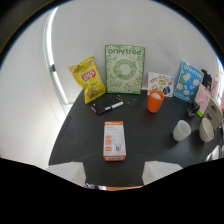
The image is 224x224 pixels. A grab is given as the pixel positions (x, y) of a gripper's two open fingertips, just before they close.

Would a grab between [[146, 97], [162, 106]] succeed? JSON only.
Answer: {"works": true}

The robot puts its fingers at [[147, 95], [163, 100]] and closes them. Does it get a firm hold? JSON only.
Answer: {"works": true}

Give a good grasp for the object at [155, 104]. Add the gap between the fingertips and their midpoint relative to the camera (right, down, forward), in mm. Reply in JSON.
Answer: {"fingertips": [[146, 98], [163, 104]], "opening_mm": 90, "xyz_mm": [203, -54, 378]}

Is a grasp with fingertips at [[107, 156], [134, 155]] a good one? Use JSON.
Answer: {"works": false, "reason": "finger_hits_object"}

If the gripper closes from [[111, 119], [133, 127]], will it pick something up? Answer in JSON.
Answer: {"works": false, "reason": "slips"}

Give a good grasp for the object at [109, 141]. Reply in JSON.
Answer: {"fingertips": [[101, 142], [126, 141]]}

